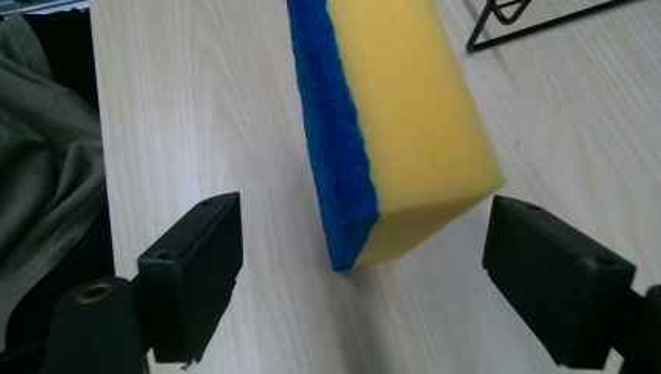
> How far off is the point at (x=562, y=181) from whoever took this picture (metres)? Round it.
The point at (x=562, y=181) sits about 0.18 m away.
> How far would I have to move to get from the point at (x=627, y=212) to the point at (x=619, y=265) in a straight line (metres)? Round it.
About 0.15 m, straight-line.
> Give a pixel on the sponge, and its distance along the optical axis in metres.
(x=398, y=123), 0.07 m
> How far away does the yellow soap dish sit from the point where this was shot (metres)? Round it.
There isn't a yellow soap dish in this view.
